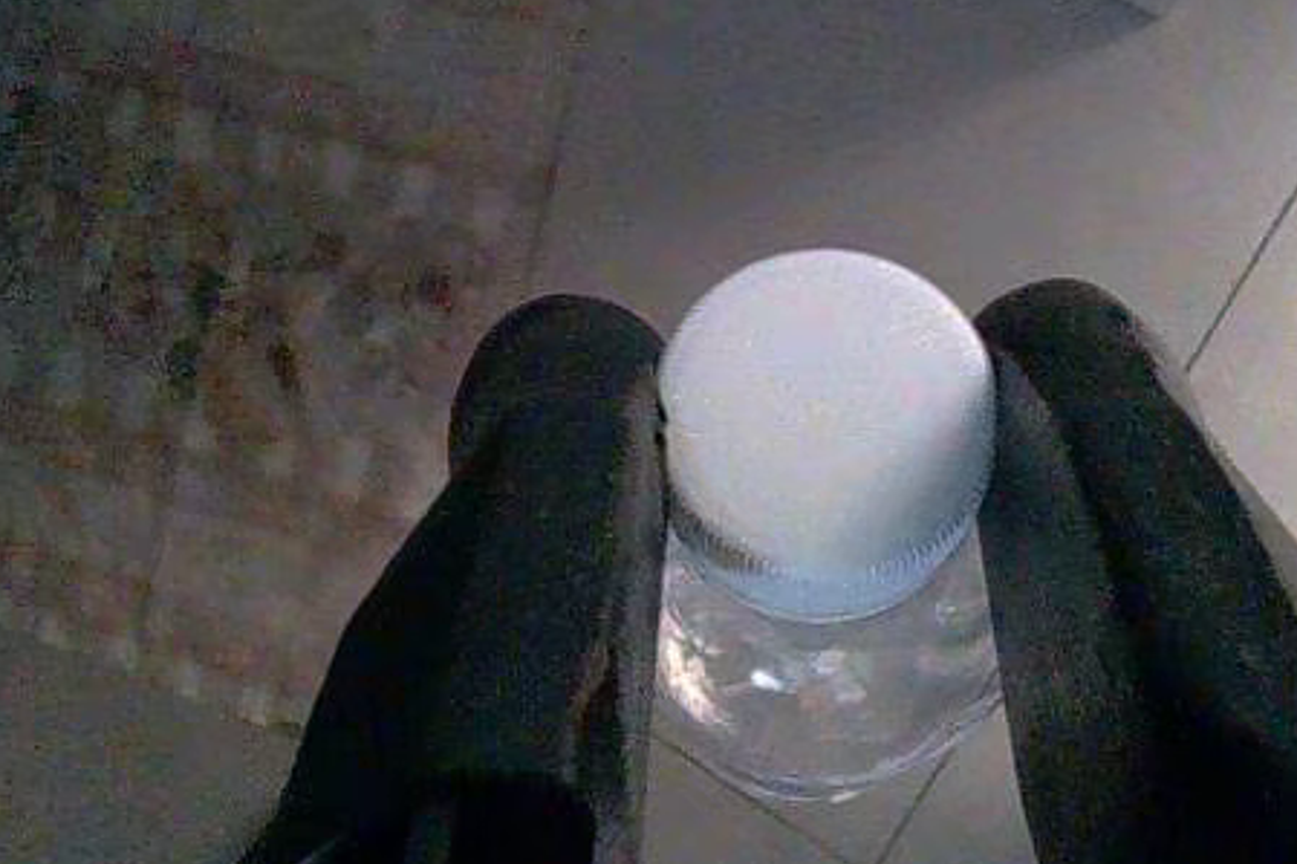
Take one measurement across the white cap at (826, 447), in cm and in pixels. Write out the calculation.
True size ≈ 2.9 cm
Endpoints: (826, 252), (826, 619)
Size in pixels = 619 - 252 = 367 px
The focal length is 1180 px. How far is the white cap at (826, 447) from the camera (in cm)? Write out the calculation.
Distance = focal length * true size / size in pixels = 1180 * 2.9 / 367 = 9.3 cm
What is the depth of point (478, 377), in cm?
8.8
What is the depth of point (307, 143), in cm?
70.4
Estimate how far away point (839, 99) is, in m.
0.649
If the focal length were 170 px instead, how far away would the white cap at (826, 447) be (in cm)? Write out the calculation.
Distance = focal length * true size / size in pixels = 170 * 2.9 / 367 = 1.3 cm
